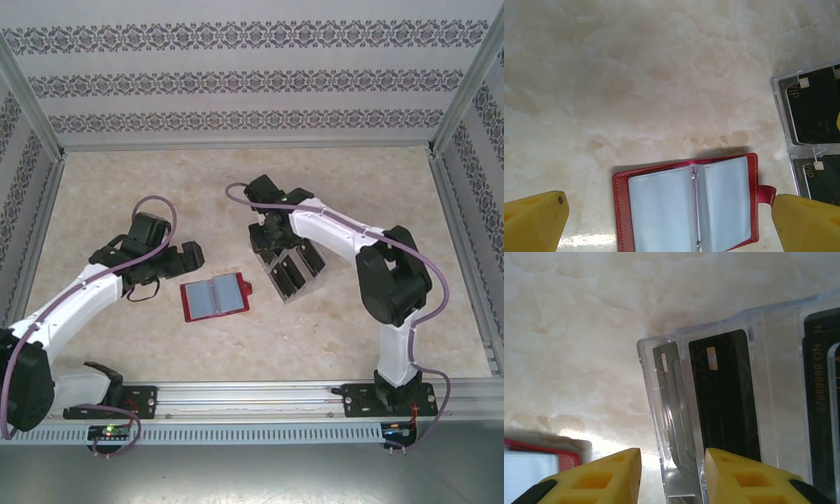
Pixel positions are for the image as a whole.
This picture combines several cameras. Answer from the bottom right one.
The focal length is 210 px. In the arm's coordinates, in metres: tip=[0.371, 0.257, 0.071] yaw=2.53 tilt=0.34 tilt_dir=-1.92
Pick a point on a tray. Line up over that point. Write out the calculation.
Tray: at (648, 382)
Where the gripper would land: (680, 418)
Offset right in the image: about -0.023 m
Offset up in the image: about 0.026 m
Image right, in the arm's axes = (cos(yaw), sin(yaw)) = (cos(2.53), sin(2.53)) = (-0.819, 0.574)
Image up, in the arm's axes = (-sin(yaw), cos(yaw)) = (-0.574, -0.819)
Move = offset right * image right + offset up * image up = -0.023 * (-0.819, 0.574) + 0.026 * (-0.574, -0.819) = (0.004, -0.034) m
Goal = tip + move = (0.371, 0.257) + (0.004, -0.034) = (0.375, 0.223) m
Distance to move = sqrt(0.004^2 + (-0.034)^2) = 0.034 m
Lined up before the move (within 0.02 m)? 0.034 >= 0.02, so no
